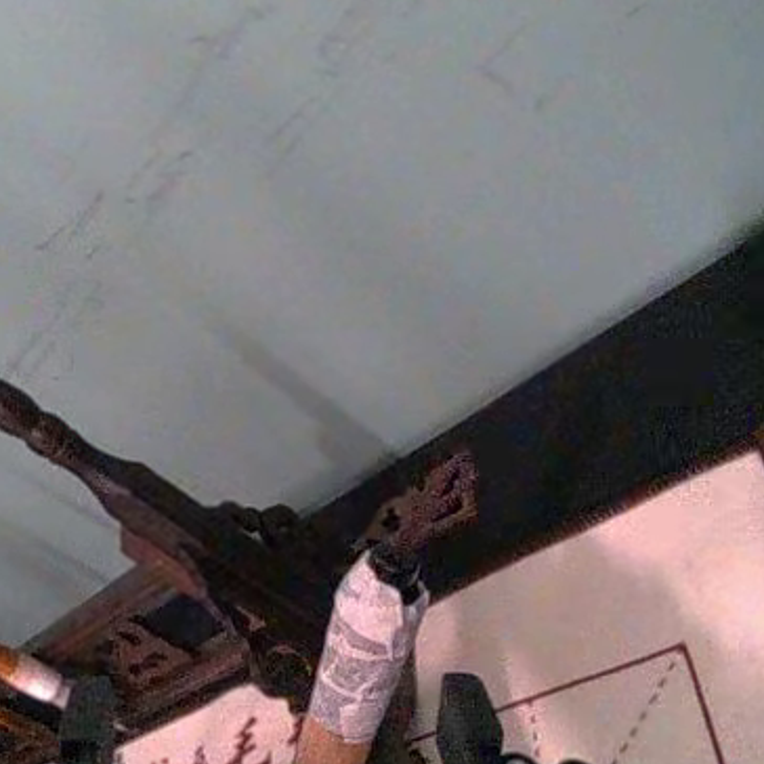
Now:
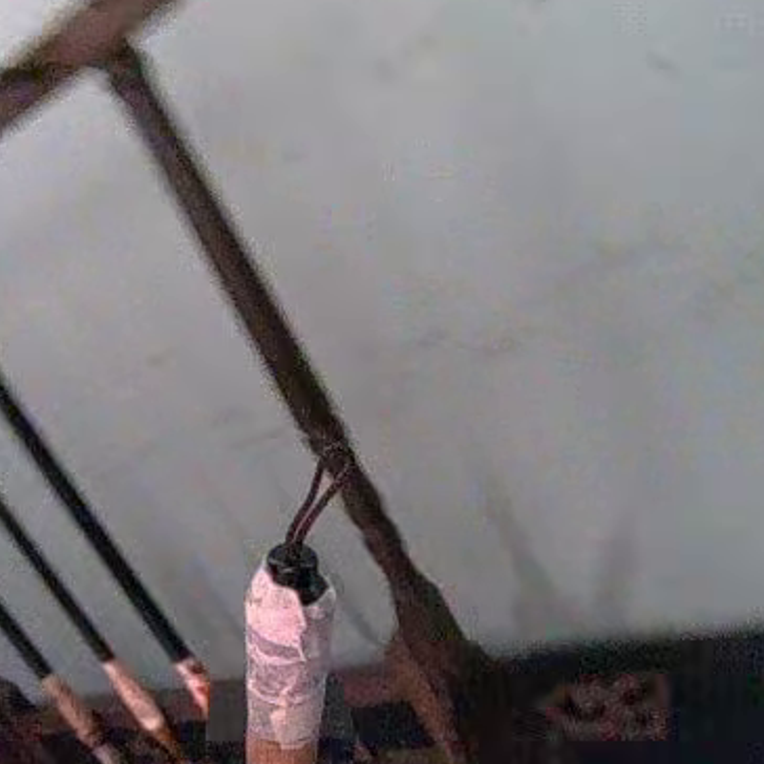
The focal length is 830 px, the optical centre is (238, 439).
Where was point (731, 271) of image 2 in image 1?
[332, 12]
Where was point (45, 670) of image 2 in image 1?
out of view
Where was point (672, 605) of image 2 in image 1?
[458, 382]
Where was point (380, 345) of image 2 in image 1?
[54, 235]
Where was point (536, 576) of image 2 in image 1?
[324, 406]
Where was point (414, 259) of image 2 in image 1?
[31, 130]
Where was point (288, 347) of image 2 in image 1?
out of view
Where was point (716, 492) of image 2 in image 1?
[438, 251]
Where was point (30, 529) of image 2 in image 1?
out of view
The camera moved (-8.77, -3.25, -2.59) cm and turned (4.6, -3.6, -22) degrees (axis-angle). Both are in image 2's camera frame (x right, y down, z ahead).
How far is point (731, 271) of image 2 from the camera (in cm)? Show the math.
Same point in image 1: (332, 12)
Lens distortion: small
Without the rotation = (332, 12) rotated by (-4.6, 3.6, 22) degrees = (518, 160)
Disparity in x = 518 - 731 = -213 px
Pixels from centre = 518 - 238 = 280 px
Depth = (focal length * move right - pixels from centre * move ahead) / disparity = (830 * (-8.77) - 280 * (-2.59)) / (-213) = (-7279.1 - (-725.2)) / (-213) = -6553.9 / (-213) = 30.8 cm
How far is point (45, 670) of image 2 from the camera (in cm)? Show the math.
Same point in image 1: out of view, so can't triangulate
Depth by eye ~ 37.6 cm
